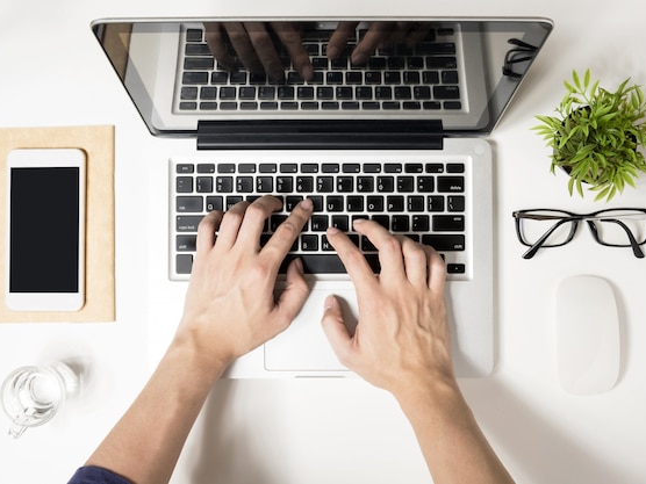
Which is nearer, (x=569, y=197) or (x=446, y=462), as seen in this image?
(x=446, y=462)

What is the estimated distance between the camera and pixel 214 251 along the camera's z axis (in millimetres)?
728

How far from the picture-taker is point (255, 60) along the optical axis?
0.62 metres

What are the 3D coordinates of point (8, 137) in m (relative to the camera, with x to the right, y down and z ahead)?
(-0.47, -0.16, 0.78)

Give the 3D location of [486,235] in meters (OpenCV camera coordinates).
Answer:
(0.23, -0.01, 0.75)

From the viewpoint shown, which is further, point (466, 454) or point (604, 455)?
point (604, 455)

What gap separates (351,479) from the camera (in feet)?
2.52

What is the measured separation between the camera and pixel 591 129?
66cm

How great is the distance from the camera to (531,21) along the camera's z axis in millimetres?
523

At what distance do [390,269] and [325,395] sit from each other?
216 millimetres

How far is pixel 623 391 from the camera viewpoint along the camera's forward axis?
768mm

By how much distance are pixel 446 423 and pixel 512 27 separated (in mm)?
468

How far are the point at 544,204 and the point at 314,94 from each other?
377 millimetres

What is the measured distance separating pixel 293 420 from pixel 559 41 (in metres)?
0.68

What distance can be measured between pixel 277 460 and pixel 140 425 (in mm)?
211

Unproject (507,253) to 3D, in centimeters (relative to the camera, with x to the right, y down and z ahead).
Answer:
(27, 2, 77)

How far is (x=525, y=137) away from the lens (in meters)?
0.77

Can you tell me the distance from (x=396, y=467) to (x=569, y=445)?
26 centimetres

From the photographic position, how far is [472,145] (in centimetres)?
75

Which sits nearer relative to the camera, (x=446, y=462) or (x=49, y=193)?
(x=446, y=462)

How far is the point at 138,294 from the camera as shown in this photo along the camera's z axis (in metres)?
0.78
